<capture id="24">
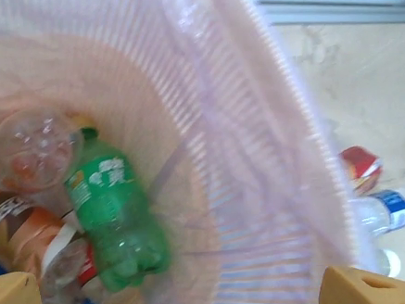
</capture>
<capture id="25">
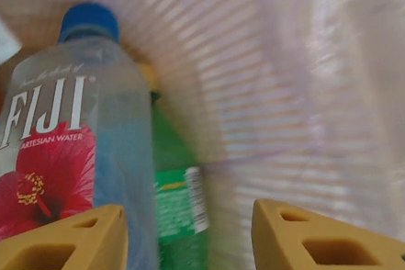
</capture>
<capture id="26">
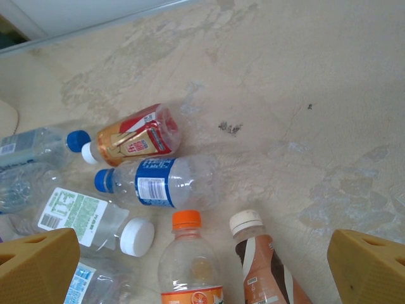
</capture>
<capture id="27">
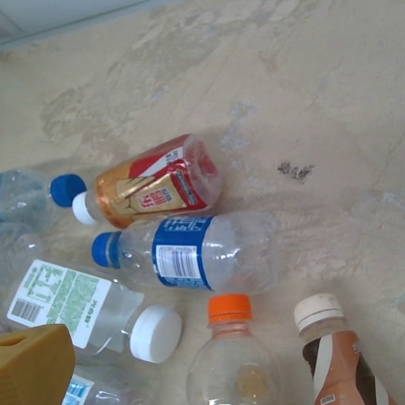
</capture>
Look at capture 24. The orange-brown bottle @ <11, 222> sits 24.3 centimeters from the gripper's fingertips.
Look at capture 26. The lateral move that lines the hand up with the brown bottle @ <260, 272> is 4.8 centimeters right.
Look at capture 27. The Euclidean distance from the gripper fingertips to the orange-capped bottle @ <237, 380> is 14.6 centimeters.
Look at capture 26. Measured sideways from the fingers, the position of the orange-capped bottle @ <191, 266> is 1.1 centimeters left.
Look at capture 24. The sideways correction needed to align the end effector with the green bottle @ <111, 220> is 5.1 centimeters left.
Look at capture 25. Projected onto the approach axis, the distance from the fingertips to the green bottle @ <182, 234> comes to 4.9 centimeters.
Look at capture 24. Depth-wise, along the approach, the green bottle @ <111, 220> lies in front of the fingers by 16.4 centimeters.
